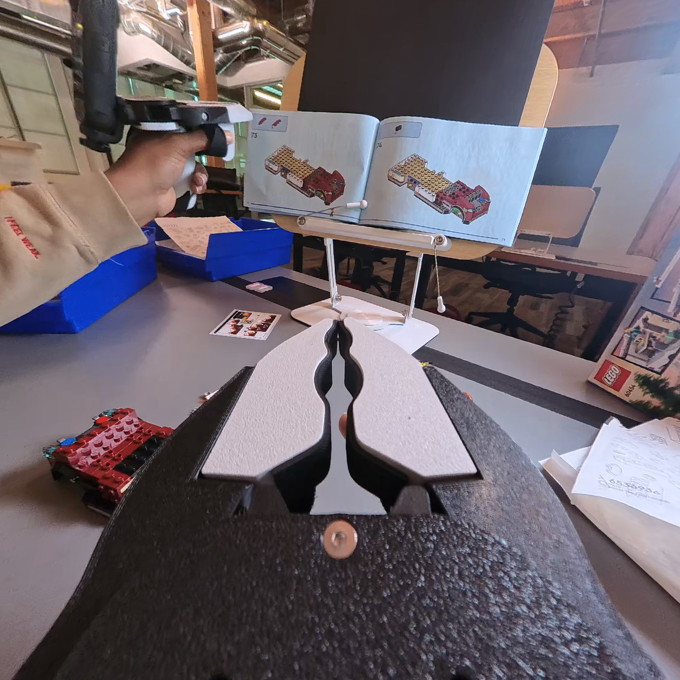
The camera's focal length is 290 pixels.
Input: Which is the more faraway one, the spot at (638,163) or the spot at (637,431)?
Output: the spot at (638,163)
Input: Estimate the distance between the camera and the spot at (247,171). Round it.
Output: 0.42 m
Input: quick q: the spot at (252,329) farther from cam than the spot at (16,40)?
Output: no
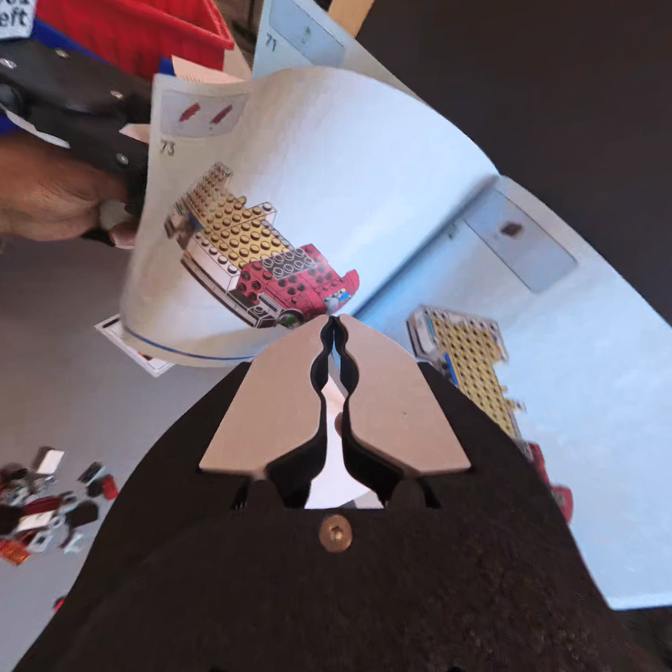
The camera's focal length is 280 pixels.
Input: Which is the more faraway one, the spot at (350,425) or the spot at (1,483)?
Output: the spot at (1,483)
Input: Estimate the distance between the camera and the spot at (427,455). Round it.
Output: 0.07 m
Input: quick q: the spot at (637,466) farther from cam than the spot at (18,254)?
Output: no
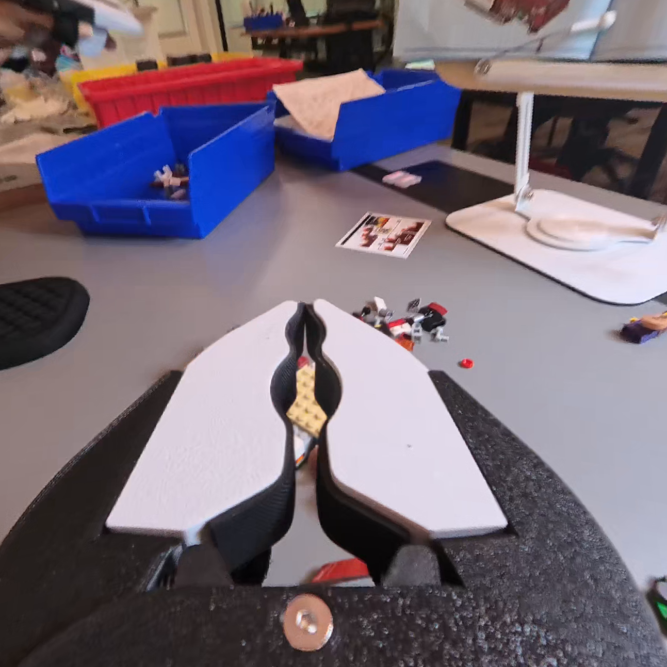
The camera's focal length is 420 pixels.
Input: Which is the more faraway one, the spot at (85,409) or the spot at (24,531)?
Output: the spot at (85,409)
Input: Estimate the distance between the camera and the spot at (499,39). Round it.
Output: 0.36 m
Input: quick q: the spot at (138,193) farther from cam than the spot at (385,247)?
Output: yes
